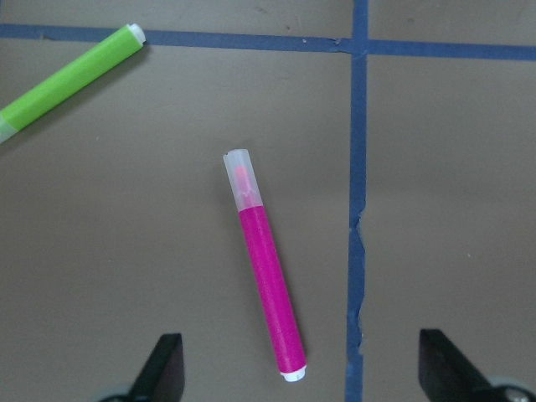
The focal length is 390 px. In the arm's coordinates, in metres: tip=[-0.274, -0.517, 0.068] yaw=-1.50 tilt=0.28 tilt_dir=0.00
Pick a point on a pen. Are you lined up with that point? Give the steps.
Pen: pixel (270, 285)
Going straight down, the gripper lands at: (289, 322)
Error right in the picture ~ -0.010 m
Error up in the picture ~ 0.020 m
Picture right, in the arm's axes = (cos(yaw), sin(yaw)) = (cos(-1.50), sin(-1.50)) = (0.071, -0.997)
Picture up, in the arm's axes = (-sin(yaw), cos(yaw)) = (0.997, 0.071)
Move = error right * picture right + error up * picture up = -0.010 * (0.071, -0.997) + 0.020 * (0.997, 0.071) = (0.019, 0.011) m
Target = tip + move = (-0.274, -0.517) + (0.019, 0.011) = (-0.255, -0.506) m
Distance to move = sqrt(0.019**2 + 0.011**2) = 0.022 m
Lined up (within 0.02 m)? 0.022 >= 0.02, so no
